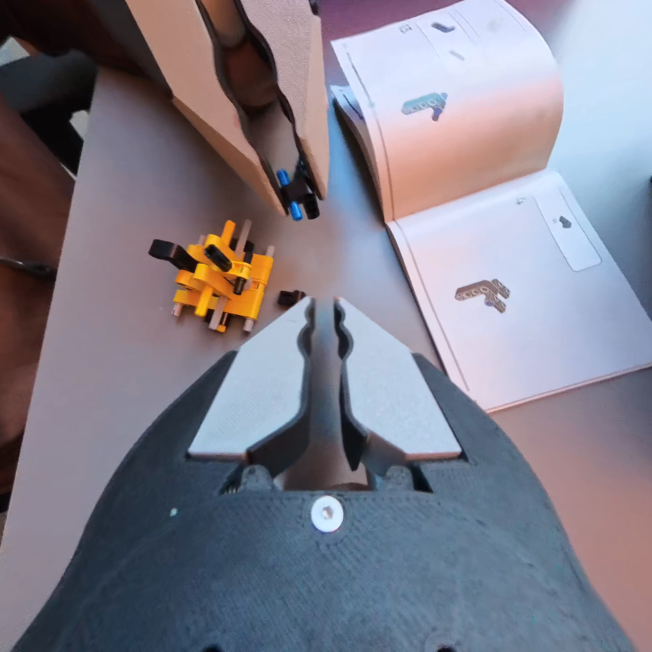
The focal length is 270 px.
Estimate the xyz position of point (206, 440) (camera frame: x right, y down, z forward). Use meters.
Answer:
(-0.029, 0.028, 0.066)

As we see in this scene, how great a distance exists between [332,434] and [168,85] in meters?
0.175

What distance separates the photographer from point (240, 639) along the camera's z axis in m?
0.037

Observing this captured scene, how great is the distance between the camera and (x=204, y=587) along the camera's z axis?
0.041m

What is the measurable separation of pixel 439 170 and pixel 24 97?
484 millimetres

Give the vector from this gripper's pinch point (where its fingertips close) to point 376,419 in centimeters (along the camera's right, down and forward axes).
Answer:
(1.4, 3.8, -8.1)

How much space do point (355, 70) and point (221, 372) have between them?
18.3 centimetres

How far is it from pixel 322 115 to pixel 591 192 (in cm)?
16.1

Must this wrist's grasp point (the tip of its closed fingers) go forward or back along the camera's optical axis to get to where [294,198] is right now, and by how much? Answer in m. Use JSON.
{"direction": "back", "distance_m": 0.025}

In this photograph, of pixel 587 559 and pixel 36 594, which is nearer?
pixel 587 559

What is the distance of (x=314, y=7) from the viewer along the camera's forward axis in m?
0.105

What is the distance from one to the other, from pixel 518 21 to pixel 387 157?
10.4cm

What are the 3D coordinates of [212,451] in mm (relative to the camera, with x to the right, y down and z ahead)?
(-27, 29, 64)

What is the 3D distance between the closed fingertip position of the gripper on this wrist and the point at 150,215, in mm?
150

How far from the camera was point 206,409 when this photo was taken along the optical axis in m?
0.074

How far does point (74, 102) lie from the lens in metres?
0.328

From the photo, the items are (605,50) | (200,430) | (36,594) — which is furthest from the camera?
(605,50)

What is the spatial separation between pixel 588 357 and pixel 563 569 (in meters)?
0.131

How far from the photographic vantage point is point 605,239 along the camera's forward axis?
0.151m

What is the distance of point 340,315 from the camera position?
0.121 metres

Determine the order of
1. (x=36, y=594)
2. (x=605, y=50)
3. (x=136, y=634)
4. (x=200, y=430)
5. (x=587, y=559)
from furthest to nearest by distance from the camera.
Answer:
(x=605, y=50)
(x=36, y=594)
(x=587, y=559)
(x=200, y=430)
(x=136, y=634)

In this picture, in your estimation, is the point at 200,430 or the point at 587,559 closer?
the point at 200,430

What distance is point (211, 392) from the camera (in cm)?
7.9

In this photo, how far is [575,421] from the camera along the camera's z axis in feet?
0.435

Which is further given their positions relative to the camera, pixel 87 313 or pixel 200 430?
pixel 87 313

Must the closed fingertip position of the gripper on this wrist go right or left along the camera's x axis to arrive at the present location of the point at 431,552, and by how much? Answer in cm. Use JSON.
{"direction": "right", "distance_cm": 1.8}

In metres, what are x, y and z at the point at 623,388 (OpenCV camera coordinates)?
(0.145, 0.030, 0.133)
